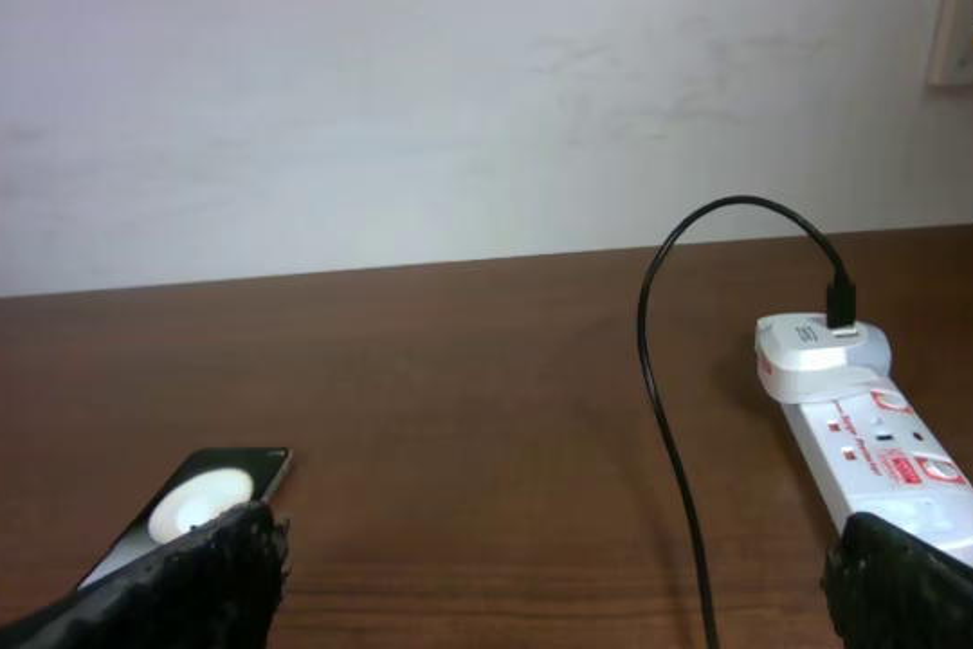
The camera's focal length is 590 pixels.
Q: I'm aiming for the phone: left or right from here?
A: left
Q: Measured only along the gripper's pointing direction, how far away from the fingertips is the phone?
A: approx. 21.3 cm
